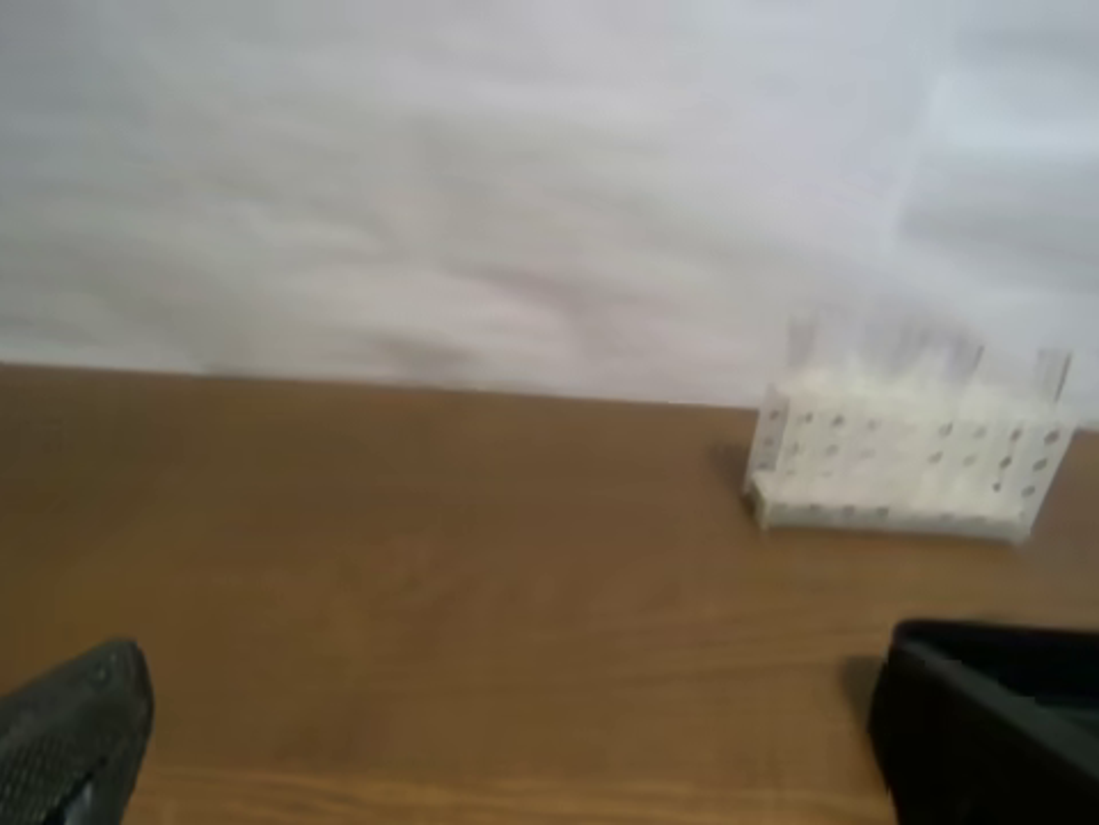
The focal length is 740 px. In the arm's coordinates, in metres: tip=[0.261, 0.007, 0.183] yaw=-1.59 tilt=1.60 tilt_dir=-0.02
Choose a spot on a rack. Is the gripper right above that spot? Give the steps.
Rack: pixel (907, 448)
Spot straight below the gripper: below the image
Offset right in the image ~ 0.239 m
Offset up in the image ~ 0.323 m
Image right, in the arm's axes = (cos(yaw), sin(yaw)) = (cos(-1.59), sin(-1.59)) = (-0.019, -1.000)
Image up, in the arm's axes = (-sin(yaw), cos(yaw)) = (1.000, -0.019)
Move = offset right * image right + offset up * image up = 0.239 * (-0.019, -1.000) + 0.323 * (1.000, -0.019) = (0.318, -0.245) m
New position = tip + move = (0.261, 0.007) + (0.318, -0.245) = (0.579, -0.238) m
Distance to move = sqrt(0.318**2 + (-0.245)**2) = 0.401 m
Lined up (within 0.02 m)? 0.401 >= 0.02, so no
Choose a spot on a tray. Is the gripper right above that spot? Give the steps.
Tray: pixel (1072, 665)
Spot straight below the gripper: below the image
Offset right in the image ~ 0.271 m
Offset up in the image ~ 0.195 m
Image right, in the arm's axes = (cos(yaw), sin(yaw)) = (cos(-1.59), sin(-1.59)) = (-0.019, -1.000)
Image up, in the arm's axes = (-sin(yaw), cos(yaw)) = (1.000, -0.019)
Move = offset right * image right + offset up * image up = 0.271 * (-0.019, -1.000) + 0.195 * (1.000, -0.019) = (0.190, -0.275) m
New position = tip + move = (0.261, 0.007) + (0.190, -0.275) = (0.451, -0.268) m
Distance to move = sqrt(0.190**2 + (-0.275)**2) = 0.334 m
Lined up (within 0.02 m)? 0.334 >= 0.02, so no
